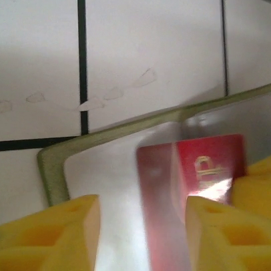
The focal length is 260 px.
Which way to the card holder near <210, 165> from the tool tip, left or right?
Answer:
right
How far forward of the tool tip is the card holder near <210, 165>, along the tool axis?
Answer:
about 3.7 cm
